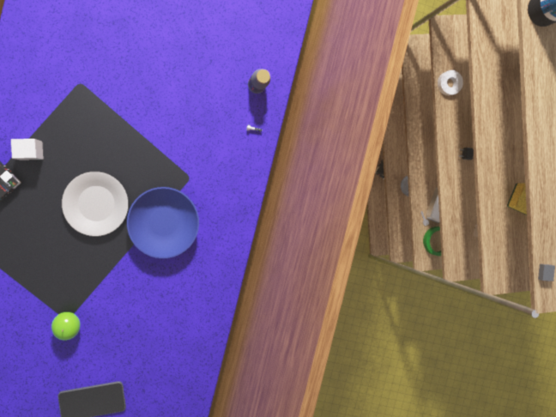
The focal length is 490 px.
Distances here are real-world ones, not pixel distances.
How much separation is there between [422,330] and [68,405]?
60.99 inches

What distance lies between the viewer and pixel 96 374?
1153 mm

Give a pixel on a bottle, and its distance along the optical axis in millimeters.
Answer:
(259, 81), 1115 millimeters

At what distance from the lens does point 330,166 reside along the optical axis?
33.25 inches

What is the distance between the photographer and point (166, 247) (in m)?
1.159

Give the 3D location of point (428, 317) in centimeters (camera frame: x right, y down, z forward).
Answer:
(65.1, 47.5, 220.5)

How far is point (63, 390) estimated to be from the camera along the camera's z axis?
113.6 cm

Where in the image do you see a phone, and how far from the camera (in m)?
[92,401], 1.146 m

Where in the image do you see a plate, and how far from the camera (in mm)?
(94, 203), 1131 mm

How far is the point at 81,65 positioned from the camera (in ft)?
3.661

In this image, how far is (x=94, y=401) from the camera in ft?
3.764

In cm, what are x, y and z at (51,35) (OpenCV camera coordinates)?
(-52.1, -39.9, 109.9)

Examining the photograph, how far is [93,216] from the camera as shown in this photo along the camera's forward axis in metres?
1.132

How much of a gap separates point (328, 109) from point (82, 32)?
613 millimetres

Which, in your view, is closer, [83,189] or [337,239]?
[337,239]

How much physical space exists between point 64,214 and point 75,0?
1.625 feet

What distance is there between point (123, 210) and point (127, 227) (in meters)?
0.048

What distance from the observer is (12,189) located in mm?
1080
